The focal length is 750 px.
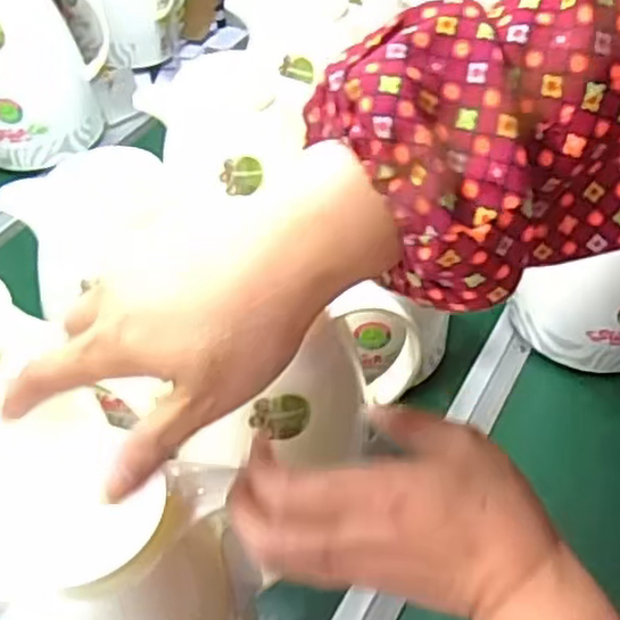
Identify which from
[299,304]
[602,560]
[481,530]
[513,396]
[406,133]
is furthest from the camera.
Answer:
[513,396]

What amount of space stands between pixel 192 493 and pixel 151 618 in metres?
0.06

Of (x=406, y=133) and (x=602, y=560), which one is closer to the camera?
(x=406, y=133)

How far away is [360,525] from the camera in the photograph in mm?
318

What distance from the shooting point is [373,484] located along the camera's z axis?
0.32 meters

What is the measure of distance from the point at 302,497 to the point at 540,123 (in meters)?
0.18

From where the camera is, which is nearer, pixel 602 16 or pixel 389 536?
pixel 602 16

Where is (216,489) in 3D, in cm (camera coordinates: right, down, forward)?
(-4.8, 9.3, 38.3)

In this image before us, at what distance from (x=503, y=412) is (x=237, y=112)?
339 mm

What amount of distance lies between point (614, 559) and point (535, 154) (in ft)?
1.30

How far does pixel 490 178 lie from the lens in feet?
0.85

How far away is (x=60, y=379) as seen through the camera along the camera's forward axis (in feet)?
1.05

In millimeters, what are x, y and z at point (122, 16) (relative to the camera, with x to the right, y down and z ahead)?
(-244, -382, 1015)

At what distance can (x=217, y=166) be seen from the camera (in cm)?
62.9

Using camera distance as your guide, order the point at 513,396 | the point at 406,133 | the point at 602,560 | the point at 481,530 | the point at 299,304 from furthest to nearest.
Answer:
1. the point at 513,396
2. the point at 602,560
3. the point at 481,530
4. the point at 299,304
5. the point at 406,133

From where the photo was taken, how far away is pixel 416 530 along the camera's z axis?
31.6 cm

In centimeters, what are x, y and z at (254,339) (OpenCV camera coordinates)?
(-2.1, 1.2, 28.7)

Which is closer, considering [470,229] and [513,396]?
[470,229]

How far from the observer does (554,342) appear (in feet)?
2.17

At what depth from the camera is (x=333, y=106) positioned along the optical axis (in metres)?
0.28

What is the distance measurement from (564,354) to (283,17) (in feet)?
1.41

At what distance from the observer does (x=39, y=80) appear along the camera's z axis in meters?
0.85

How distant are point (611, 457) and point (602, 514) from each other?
57 mm
